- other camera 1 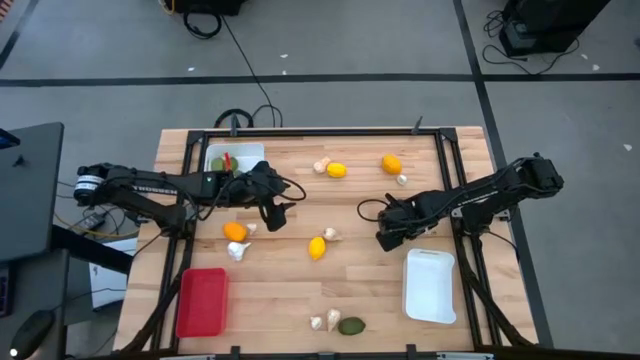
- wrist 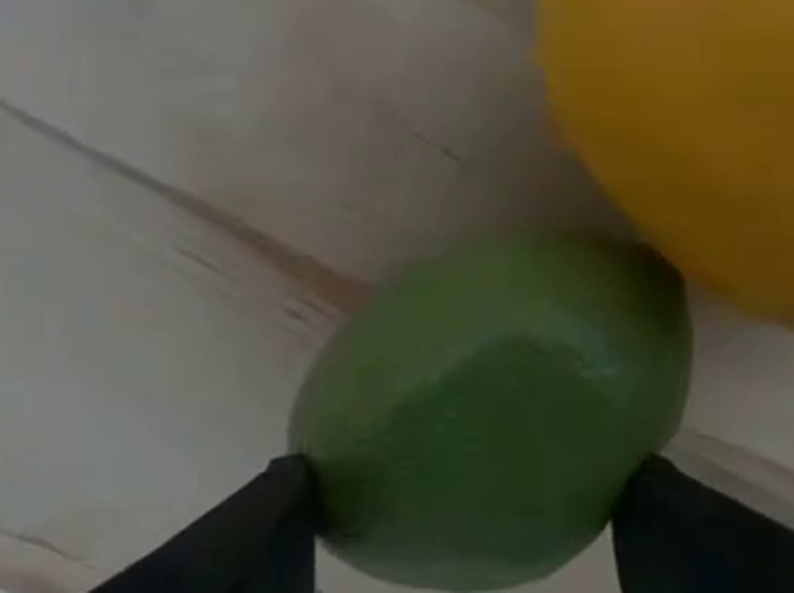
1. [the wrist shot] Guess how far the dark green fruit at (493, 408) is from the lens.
9.5cm
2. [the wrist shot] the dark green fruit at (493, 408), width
4.1cm
